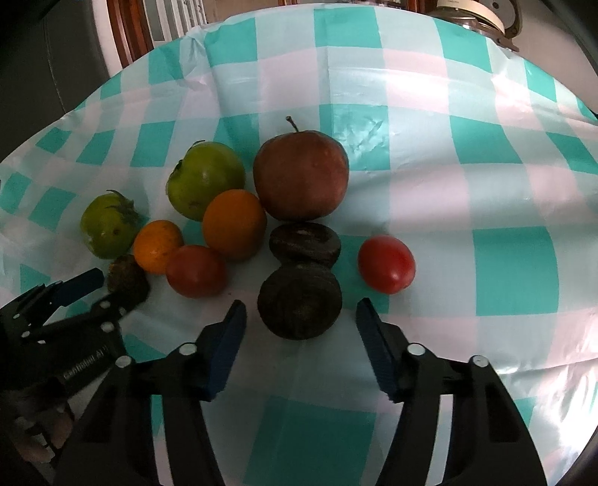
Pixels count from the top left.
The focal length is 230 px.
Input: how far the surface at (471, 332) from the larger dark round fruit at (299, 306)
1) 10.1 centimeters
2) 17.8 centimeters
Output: 1) 10.1 centimeters
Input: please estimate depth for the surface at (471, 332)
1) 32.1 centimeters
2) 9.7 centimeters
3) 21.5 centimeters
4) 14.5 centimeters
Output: 2) 9.7 centimeters
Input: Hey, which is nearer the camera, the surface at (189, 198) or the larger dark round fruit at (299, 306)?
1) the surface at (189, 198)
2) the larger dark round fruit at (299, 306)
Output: 2) the larger dark round fruit at (299, 306)
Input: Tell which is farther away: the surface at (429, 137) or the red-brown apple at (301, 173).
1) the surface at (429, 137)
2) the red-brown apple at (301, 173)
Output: 1) the surface at (429, 137)
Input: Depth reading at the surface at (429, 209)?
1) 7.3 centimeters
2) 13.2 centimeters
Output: 2) 13.2 centimeters
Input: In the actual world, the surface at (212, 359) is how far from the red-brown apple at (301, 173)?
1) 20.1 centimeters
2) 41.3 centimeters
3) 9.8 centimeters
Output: 3) 9.8 centimeters
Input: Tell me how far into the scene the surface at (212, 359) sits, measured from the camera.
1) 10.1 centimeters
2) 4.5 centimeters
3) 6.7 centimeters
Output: 3) 6.7 centimeters
